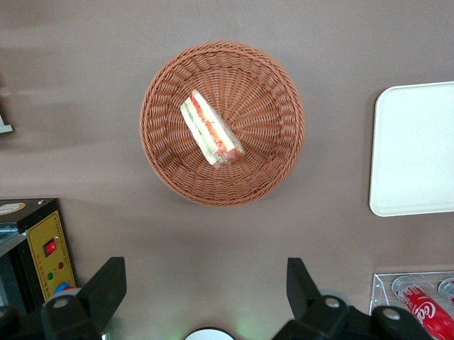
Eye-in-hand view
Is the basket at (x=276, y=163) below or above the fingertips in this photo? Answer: above
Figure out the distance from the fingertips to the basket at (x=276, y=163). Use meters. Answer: 0.382
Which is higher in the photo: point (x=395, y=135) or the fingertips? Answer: point (x=395, y=135)
